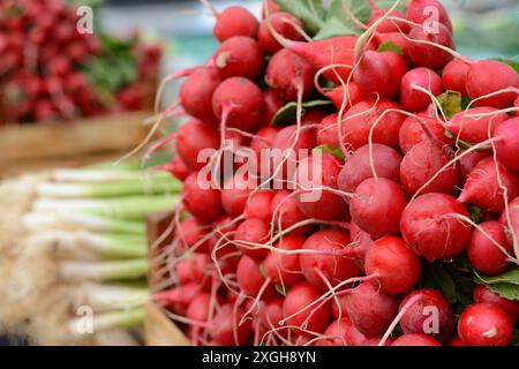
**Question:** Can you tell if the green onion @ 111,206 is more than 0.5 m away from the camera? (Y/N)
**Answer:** Y.

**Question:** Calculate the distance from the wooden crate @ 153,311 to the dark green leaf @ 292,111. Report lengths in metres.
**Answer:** 0.179

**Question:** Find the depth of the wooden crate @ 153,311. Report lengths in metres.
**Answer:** 0.616

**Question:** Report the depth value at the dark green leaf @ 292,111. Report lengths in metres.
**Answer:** 0.521

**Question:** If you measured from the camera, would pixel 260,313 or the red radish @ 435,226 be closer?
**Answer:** red radish @ 435,226

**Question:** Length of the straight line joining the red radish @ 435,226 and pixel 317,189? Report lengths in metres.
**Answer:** 0.068

